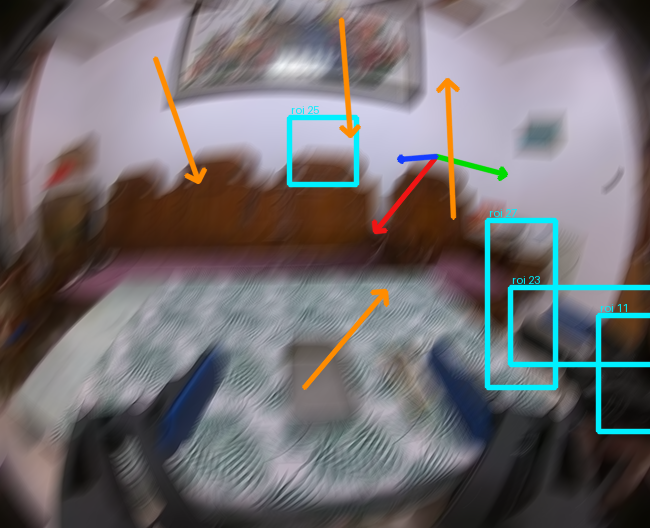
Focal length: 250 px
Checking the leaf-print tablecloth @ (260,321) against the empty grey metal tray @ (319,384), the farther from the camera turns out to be the leaf-print tablecloth.
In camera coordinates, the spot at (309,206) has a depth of 1.6 metres.
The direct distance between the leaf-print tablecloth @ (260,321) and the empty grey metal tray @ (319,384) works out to 0.3 metres.
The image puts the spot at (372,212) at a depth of 1.6 metres.
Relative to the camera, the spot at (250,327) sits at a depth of 0.6 metres.
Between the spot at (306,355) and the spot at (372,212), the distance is 1.3 metres.
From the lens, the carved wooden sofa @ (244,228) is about 1.5 metres away.
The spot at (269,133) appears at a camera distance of 1.4 metres.
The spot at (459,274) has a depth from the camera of 1.3 metres.
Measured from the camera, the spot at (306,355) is 0.5 metres away.
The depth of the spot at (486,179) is 1.7 metres.
